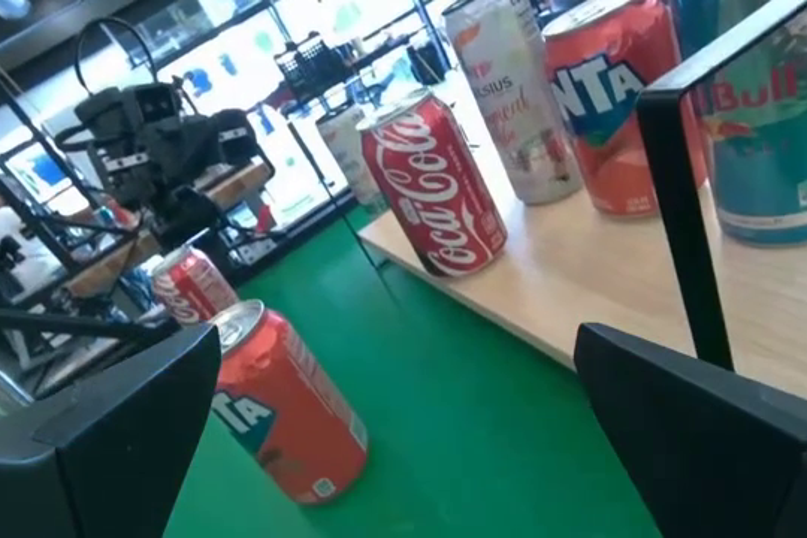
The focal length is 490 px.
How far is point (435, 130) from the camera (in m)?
0.294
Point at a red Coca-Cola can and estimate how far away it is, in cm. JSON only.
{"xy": [417, 154], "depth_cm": 29.7}
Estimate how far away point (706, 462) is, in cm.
7.6
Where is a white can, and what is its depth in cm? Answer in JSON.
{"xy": [490, 24], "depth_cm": 30.3}
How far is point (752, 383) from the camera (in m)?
0.078
